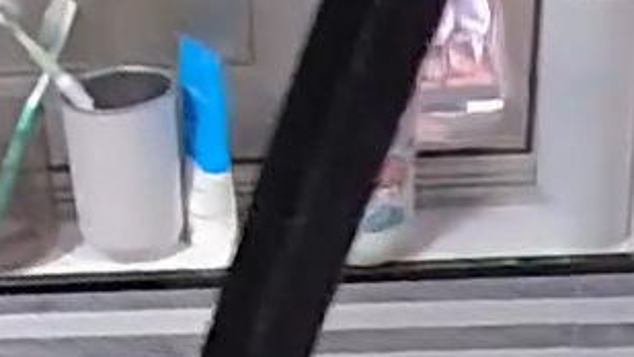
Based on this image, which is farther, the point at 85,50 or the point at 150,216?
the point at 85,50

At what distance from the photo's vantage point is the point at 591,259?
0.85 meters

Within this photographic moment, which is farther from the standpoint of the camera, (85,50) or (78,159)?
(85,50)

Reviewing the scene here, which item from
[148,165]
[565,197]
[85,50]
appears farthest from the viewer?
[85,50]

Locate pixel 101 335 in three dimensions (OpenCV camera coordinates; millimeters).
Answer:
(-155, 113, 857)

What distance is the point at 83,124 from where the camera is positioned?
0.80 m

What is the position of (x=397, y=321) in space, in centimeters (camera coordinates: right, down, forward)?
(5.7, 10.1, 86.3)

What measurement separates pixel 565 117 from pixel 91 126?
35.7 cm

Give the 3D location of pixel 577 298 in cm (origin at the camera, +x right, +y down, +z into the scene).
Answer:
(18.0, 8.3, 85.1)

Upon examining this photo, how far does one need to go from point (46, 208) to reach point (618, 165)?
17.03 inches

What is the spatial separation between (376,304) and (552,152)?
0.19 meters

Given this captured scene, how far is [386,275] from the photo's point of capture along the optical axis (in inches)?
33.27

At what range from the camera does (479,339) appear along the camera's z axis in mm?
873

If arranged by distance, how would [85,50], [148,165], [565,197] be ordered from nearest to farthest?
[148,165]
[565,197]
[85,50]

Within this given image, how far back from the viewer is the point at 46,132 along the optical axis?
2.806 feet

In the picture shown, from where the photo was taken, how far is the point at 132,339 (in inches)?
33.91

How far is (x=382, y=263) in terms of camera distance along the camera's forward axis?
850mm

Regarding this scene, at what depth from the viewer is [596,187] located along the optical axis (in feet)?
3.10

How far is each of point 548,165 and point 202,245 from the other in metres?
0.28

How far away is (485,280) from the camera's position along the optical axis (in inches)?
33.13

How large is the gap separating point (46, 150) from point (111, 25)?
253mm

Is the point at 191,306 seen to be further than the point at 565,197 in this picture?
No

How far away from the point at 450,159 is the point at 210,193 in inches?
7.82
